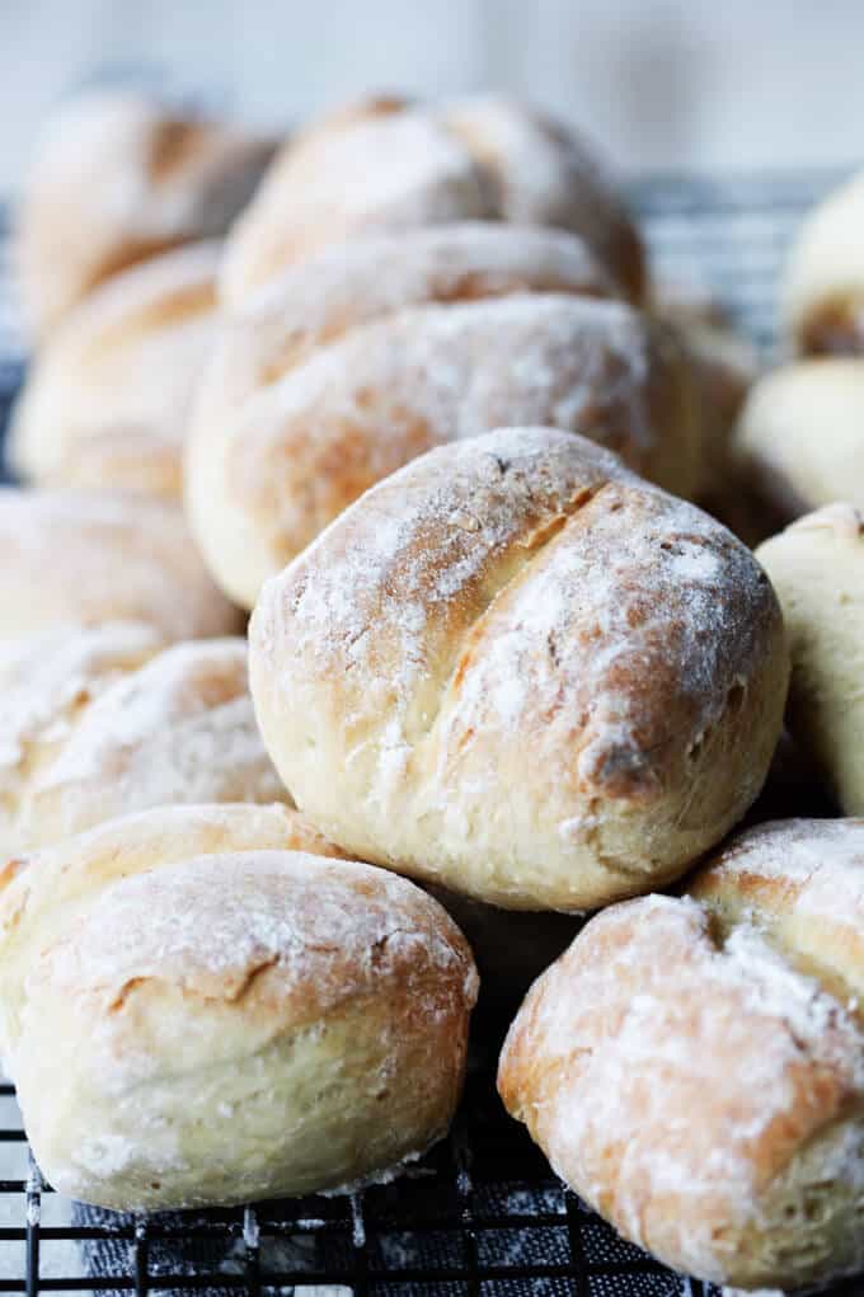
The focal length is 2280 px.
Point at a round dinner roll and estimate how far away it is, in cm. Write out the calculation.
Pixel: (521, 673)
Edge pixels: (249, 651), (783, 696)
Size in pixels = √((783 − 249)² + (696 − 651)²) = 536 px
Physical size ≈ 8.0 cm
Depth = focal length × physical size ÷ size in pixels = 2280 × 8.0 ÷ 536 = 34.0 cm
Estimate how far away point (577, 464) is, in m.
0.366
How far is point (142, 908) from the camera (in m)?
0.333
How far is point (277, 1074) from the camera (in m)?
0.321
